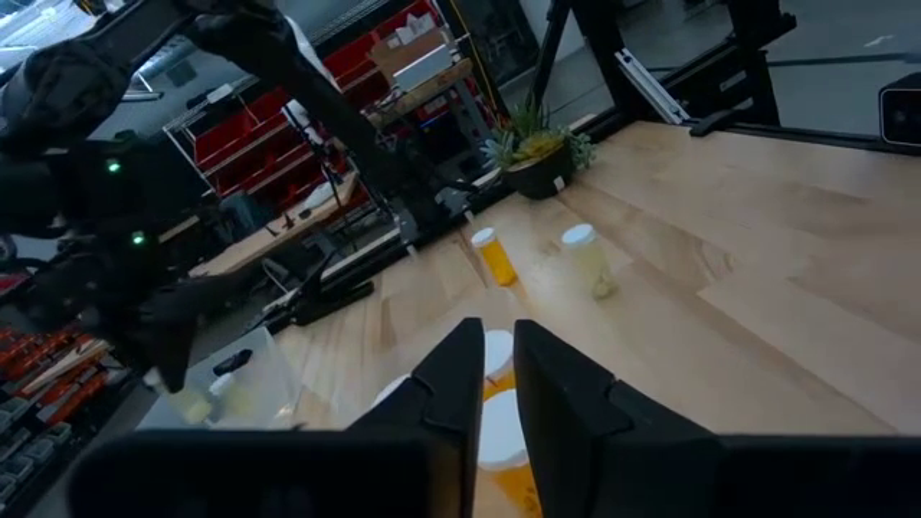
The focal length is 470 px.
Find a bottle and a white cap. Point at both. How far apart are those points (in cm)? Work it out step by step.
Bottle: pixel (484, 239), depth ≈ 48.6 cm
White cap: pixel (504, 451), depth ≈ 21.6 cm
Offset across the image ≈ 11.2 cm
Depth offset = 48.6 − 21.6 = 27.0 cm
Total distance = √(offset across the image² + depth offset²) = √(11.2² + 27.0²) = 29.2 cm
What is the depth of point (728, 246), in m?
0.370
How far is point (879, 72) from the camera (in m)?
2.111
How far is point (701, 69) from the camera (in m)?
0.709
